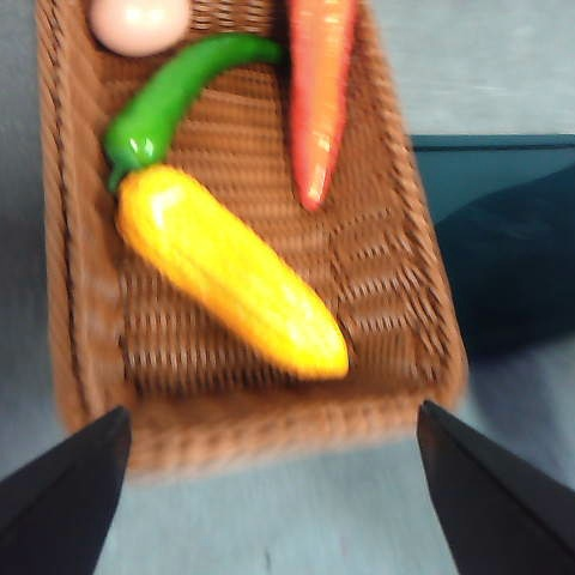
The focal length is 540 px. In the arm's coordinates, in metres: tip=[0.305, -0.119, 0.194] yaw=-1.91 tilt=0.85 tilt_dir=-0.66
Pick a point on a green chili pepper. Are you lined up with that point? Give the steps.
Green chili pepper: at (173, 101)
Going straight down, the gripper lands at: (184, 472)
Offset right in the picture ≈ -0.018 m
Offset up in the picture ≈ 0.196 m
Picture right, in the arm's axes = (cos(yaw), sin(yaw)) = (cos(-1.91), sin(-1.91)) = (-0.333, -0.943)
Picture up, in the arm's axes = (-sin(yaw), cos(yaw)) = (0.943, -0.333)
Move = offset right * picture right + offset up * picture up = -0.018 * (-0.333, -0.943) + 0.196 * (0.943, -0.333) = (0.191, -0.048) m
Target = tip + move = (0.305, -0.119) + (0.191, -0.048) = (0.496, -0.167) m
Length of the move = sqrt(0.191^2 + (-0.048)^2) = 0.197 m
Lined up (within 0.02 m)? 0.197 >= 0.02, so no
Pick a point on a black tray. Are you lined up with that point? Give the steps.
Black tray: at (531, 240)
Going straight down, the gripper lands at: (184, 472)
Offset right in the picture ≈ 0.268 m
Offset up in the picture ≈ 0.187 m
Picture right, in the arm's axes = (cos(yaw), sin(yaw)) = (cos(-1.91), sin(-1.91)) = (-0.333, -0.943)
Picture up, in the arm's axes = (-sin(yaw), cos(yaw)) = (0.943, -0.333)
Move = offset right * picture right + offset up * picture up = 0.268 * (-0.333, -0.943) + 0.187 * (0.943, -0.333) = (0.087, -0.315) m
Target = tip + move = (0.305, -0.119) + (0.087, -0.315) = (0.392, -0.434) m
Length of the move = sqrt(0.087^2 + (-0.315)^2) = 0.327 m
Lined up (within 0.02 m)? 0.327 >= 0.02, so no
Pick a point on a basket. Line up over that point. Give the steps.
Basket: at (387, 276)
Going straight down, the gripper lands at: (184, 472)
Offset right in the picture ≈ 0.111 m
Offset up in the picture ≈ 0.111 m
Picture right, in the arm's axes = (cos(yaw), sin(yaw)) = (cos(-1.91), sin(-1.91)) = (-0.333, -0.943)
Picture up, in the arm's axes = (-sin(yaw), cos(yaw)) = (0.943, -0.333)
Move = offset right * picture right + offset up * picture up = 0.111 * (-0.333, -0.943) + 0.111 * (0.943, -0.333) = (0.068, -0.142) m
Target = tip + move = (0.305, -0.119) + (0.068, -0.142) = (0.373, -0.261) m
Length of the move = sqrt(0.068^2 + (-0.142)^2) = 0.157 m
Lined up already (within 0.02 m)? 0.157 >= 0.02, so no
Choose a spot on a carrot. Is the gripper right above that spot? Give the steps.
Carrot: at (321, 90)
Going straight down, the gripper lands at: (184, 472)
Offset right in the picture ≈ 0.067 m
Offset up in the picture ≈ 0.221 m
Picture right, in the arm's axes = (cos(yaw), sin(yaw)) = (cos(-1.91), sin(-1.91)) = (-0.333, -0.943)
Picture up, in the arm's axes = (-sin(yaw), cos(yaw)) = (0.943, -0.333)
Move = offset right * picture right + offset up * picture up = 0.067 * (-0.333, -0.943) + 0.221 * (0.943, -0.333) = (0.186, -0.137) m
Target = tip + move = (0.305, -0.119) + (0.186, -0.137) = (0.491, -0.256) m
Length of the move = sqrt(0.186^2 + (-0.137)^2) = 0.231 m
Lined up (within 0.02 m)? 0.231 >= 0.02, so no
